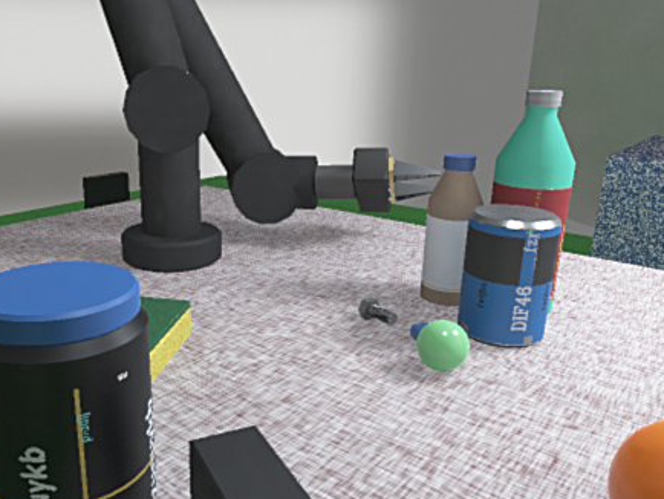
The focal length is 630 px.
[request] Give me the depth of the jar near <61, 404>. I need it in inches. Digits only.
[reply] 10.4
[request] Give me the depth of the can near <508, 274>. I need it in inches. Digits only.
[reply] 20.8
[request] Estimate how far from the lens the ball near <442, 346> is. I need it in inches. Digits only.
[reply] 18.9
[request] Need to know if the surface at <45, 371> is further from the camera than the surface at <556, 166>. Yes or no?
[reply] No.
